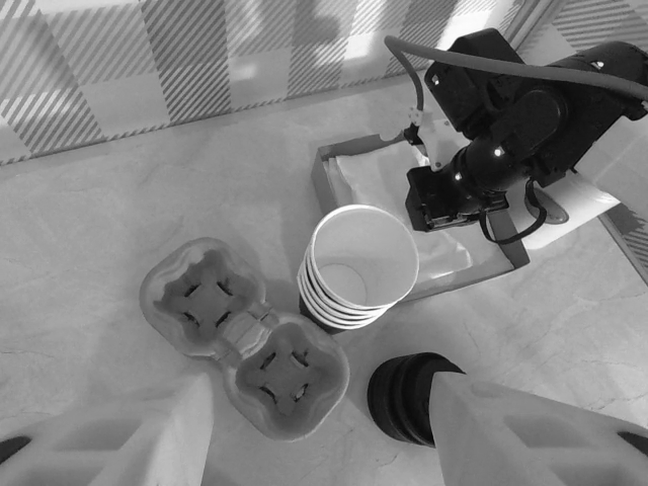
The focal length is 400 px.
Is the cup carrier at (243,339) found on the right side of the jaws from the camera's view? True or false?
False
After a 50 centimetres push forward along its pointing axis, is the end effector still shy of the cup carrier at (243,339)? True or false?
False
